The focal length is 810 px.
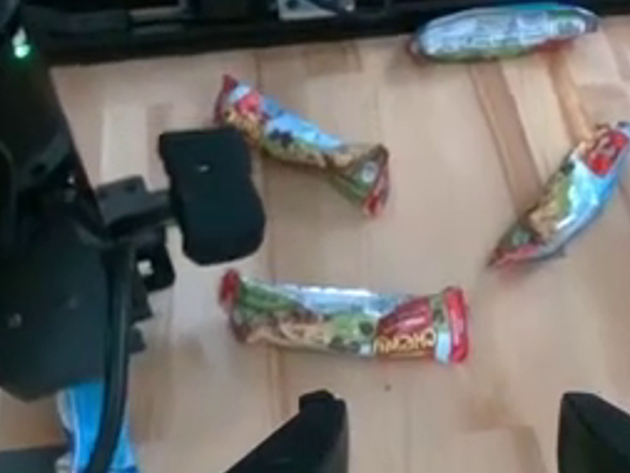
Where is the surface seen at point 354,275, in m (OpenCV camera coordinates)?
(0.023, 0.022, 0.452)

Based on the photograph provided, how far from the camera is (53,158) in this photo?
30.7cm

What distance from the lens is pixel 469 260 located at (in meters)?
0.45

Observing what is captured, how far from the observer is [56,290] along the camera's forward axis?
311 mm

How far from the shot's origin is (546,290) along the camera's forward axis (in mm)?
436

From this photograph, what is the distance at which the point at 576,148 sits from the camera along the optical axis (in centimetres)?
47.5

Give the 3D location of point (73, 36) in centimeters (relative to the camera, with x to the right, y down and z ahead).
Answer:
(-15.9, -13.2, 56.8)

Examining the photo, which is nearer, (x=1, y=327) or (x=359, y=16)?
(x=1, y=327)

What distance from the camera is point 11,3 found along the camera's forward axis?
0.26 metres

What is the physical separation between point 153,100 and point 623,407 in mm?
348

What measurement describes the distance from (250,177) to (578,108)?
0.834 feet

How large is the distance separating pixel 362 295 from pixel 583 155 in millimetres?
158

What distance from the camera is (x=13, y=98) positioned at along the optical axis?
0.911ft

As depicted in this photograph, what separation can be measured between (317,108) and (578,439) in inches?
17.92

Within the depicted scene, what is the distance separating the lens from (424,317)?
0.40 m

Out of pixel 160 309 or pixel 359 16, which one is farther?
pixel 359 16

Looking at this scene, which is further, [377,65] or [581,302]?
[377,65]

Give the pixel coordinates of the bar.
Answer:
(90, 441)
